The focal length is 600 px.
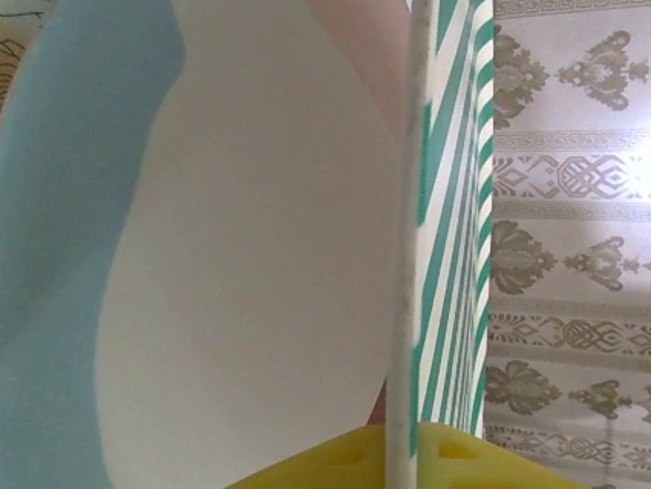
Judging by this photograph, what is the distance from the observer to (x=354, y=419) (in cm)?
25.6

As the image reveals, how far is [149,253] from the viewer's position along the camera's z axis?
0.487 ft

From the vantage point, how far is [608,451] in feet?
1.69

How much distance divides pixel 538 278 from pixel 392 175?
215mm

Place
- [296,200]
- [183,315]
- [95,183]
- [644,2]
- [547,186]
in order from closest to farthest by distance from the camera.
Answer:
[95,183], [183,315], [296,200], [644,2], [547,186]

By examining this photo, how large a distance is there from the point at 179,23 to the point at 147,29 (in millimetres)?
12

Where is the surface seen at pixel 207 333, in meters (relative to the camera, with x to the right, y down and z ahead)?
(-0.032, 0.025, 0.170)

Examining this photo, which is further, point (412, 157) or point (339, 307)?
point (339, 307)

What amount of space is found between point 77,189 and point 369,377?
6.81 inches

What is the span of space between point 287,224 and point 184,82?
66mm

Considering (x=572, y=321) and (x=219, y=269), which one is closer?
(x=219, y=269)

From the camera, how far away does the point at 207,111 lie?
0.16 m

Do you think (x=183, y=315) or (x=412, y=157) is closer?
(x=412, y=157)

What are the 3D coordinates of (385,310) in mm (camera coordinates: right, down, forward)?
(28, 31, 280)

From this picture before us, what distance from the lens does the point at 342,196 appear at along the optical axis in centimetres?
23.8

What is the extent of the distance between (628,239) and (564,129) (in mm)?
93

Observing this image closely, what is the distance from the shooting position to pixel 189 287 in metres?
0.16

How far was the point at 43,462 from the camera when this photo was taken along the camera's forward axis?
0.12 metres

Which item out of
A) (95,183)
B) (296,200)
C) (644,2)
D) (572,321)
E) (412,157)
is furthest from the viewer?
(572,321)

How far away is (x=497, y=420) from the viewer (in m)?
0.55

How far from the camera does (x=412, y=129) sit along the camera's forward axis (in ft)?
0.26

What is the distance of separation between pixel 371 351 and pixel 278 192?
0.333ft

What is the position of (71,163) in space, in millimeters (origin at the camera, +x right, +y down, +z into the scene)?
(-49, -16, 121)
